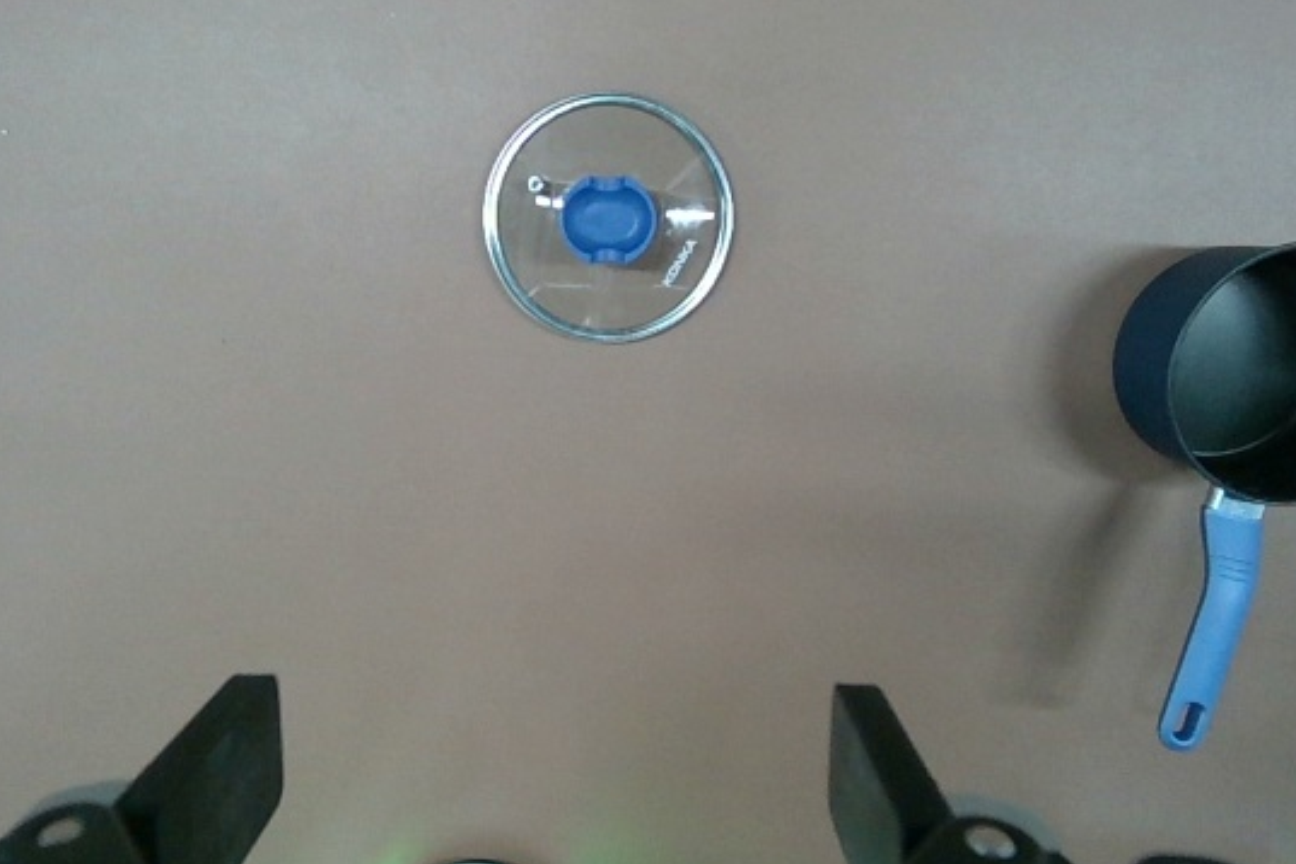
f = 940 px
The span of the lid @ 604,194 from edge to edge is 17 cm.
